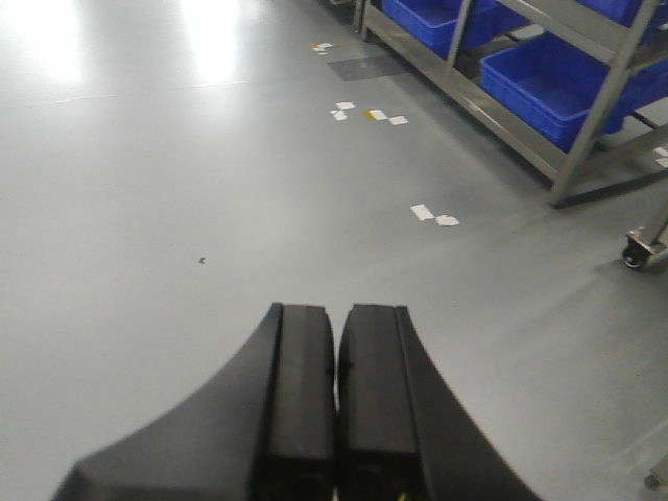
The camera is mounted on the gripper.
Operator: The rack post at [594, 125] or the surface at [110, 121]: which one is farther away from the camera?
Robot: surface at [110, 121]
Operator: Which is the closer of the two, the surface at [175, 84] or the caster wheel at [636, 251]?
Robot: caster wheel at [636, 251]
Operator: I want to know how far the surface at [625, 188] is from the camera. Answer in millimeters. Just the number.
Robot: 1746
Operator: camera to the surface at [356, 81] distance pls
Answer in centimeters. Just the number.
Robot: 215.2
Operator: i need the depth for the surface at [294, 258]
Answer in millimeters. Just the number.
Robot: 1413
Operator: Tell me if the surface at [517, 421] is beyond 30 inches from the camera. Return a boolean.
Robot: True
